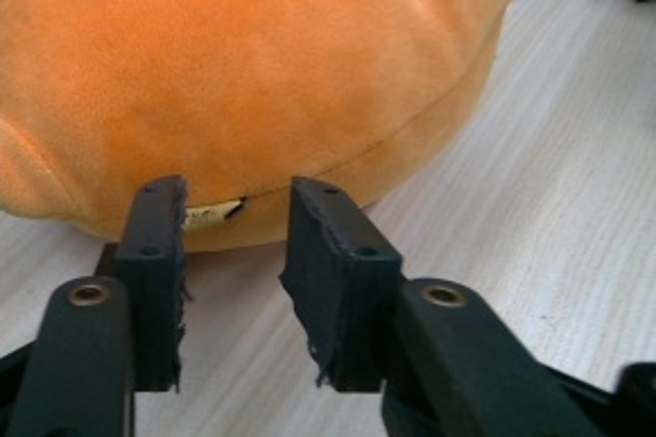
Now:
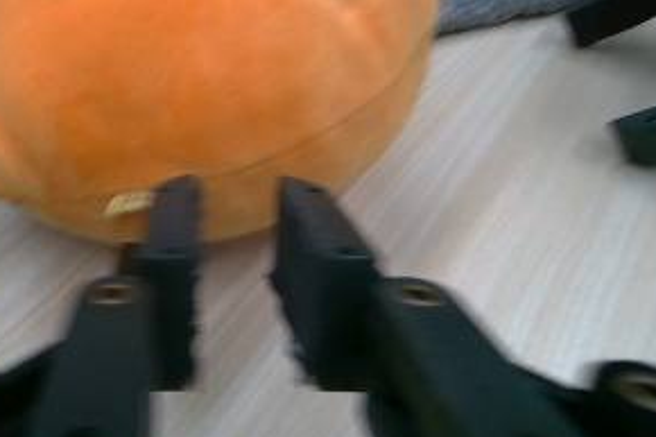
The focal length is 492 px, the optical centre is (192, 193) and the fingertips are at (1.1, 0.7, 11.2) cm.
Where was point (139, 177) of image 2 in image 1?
[196, 192]
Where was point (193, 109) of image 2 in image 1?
[255, 120]
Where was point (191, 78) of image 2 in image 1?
[252, 85]
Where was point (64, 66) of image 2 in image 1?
[111, 78]
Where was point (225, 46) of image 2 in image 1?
[288, 48]
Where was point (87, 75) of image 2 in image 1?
[136, 87]
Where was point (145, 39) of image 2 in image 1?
[201, 45]
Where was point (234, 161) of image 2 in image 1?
[300, 171]
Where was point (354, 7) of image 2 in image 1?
out of view
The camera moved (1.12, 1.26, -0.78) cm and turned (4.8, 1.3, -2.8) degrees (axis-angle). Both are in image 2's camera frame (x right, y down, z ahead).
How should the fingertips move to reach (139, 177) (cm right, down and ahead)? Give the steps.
Same point in image 1: (196, 192)
Lens distortion: small
Corrected for the turn = (196, 192) rotated by (-4.8, -1.3, 2.8) degrees = (184, 233)
Parallax in y = 233 - 177 = 56 px
Pixels from centre = 233 - 193 = 40 px
Depth = (focal length * move down - pixels from centre * move ahead) / parallax = (492 * 1.26 - 40 * (-0.78)) / 56 = (619.92 - (-31.2)) / 56 = 651.12 / 56 = 11.6 cm
Right of the camera = (x - centre x) * depth / focal length = (139 - 192) * 11.6 / 492 = -1.2 cm
Down from the camera = (y - centre y) * depth / focal length = (177 - 193) * 11.6 / 492 = -0.4 cm
Offset = (right, down, depth) - fingertips = (-1.2, -0.4, 11.6) - (1.1, 0.7, 11.2) = (-2.3, -1.1, 0.4) cm
Between the fingers? maybe
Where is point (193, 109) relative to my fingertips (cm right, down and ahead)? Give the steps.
Same point in image 1: (255, 120)
Lens distortion: small
Corrected for the turn = (255, 120) rotated by (-4.8, -1.3, 2.8) degrees = (246, 165)
Parallax in y = 165 - 109 = 56 px
Pixels from centre = 165 - 193 = -28 px
Depth = (focal length * move down - pixels from centre * move ahead) / parallax = (492 * 1.26 - (-28) * (-0.78)) / 56 = (619.92 - 21.84) / 56 = 598.08 / 56 = 10.7 cm
Right of the camera = (x - centre x) * depth / focal length = (193 - 192) * 10.7 / 492 = 0.0 cm
Down from the camera = (y - centre y) * depth / focal length = (109 - 193) * 10.7 / 492 = -1.8 cm
Offset = (right, down, depth) - fingertips = (0.0, -1.8, 10.7) - (1.1, 0.7, 11.2) = (-1.1, -2.5, -0.5) cm
Between the fingers? no
